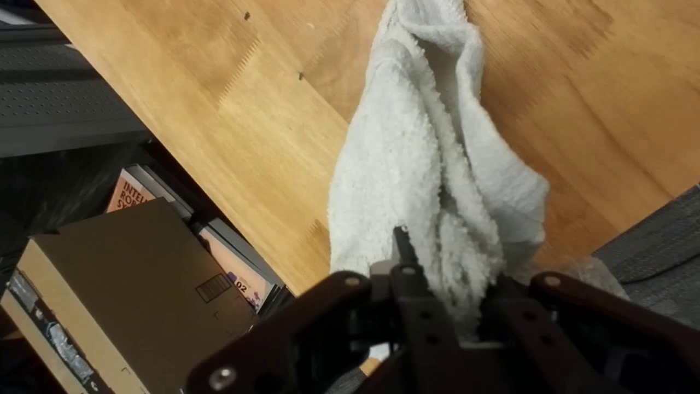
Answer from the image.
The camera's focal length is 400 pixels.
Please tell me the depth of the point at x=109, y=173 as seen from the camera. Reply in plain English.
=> Roughly 1421 millimeters.
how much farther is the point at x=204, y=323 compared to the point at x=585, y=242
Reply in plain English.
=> About 484 millimeters.
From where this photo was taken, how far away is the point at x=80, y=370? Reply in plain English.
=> About 667 millimeters from the camera.
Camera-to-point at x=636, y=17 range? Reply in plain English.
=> It's 224 millimeters away.
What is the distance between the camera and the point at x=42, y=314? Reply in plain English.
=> The camera is 663 millimeters from the point at x=42, y=314.
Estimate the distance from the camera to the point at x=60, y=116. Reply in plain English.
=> The point at x=60, y=116 sits about 1090 millimeters away.
